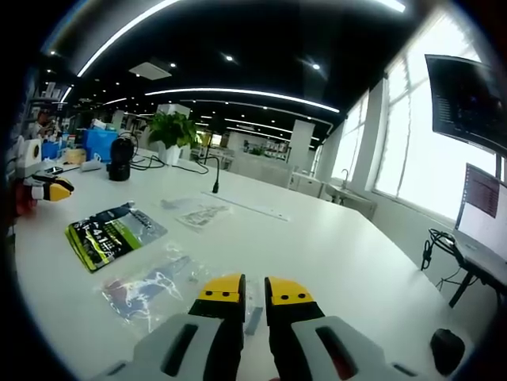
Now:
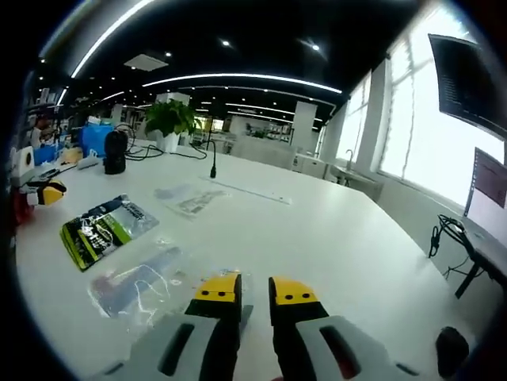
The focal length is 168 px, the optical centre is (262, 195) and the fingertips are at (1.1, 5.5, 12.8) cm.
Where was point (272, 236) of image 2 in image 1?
[274, 249]
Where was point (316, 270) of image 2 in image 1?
[315, 280]
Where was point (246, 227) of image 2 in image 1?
[250, 240]
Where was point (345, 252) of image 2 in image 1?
[341, 265]
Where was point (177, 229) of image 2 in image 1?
[185, 239]
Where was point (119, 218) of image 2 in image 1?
[128, 225]
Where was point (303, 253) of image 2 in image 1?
[302, 265]
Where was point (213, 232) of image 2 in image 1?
[220, 244]
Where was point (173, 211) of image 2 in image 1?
[180, 222]
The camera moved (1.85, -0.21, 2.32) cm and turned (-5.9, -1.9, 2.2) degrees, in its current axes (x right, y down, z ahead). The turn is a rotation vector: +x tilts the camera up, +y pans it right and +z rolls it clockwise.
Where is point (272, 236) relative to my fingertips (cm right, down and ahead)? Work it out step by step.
Same point in image 1: (274, 249)
Lens distortion: small
Corrected for the turn = (274, 249) rotated by (5.9, 1.9, -2.2) degrees = (281, 230)
Shift in x = 281 − 272 = 9 px, too small to triangulate
Depth by eye ≈ 28.6 cm
Right of the camera ≈ 1.8 cm
Down from the camera ≈ 7.1 cm
Offset = (right, down, depth) − fingertips = (1.8, 7.1, 28.6) − (1.1, 5.5, 12.8) = (0.7, 1.6, 15.8) cm
Between the fingers? no
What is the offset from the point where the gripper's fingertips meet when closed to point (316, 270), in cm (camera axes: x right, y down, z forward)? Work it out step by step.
Same point in image 1: (315, 280)
Lens distortion: too large to triangulate
Depth by eye ≈ 22.0 cm
Right of the camera ≈ 7.9 cm
Down from the camera ≈ 10.9 cm
Offset = (right, down, depth) − fingertips = (7.9, 10.9, 22.0) − (1.1, 5.5, 12.8) = (6.8, 5.4, 9.2) cm
Between the fingers? no
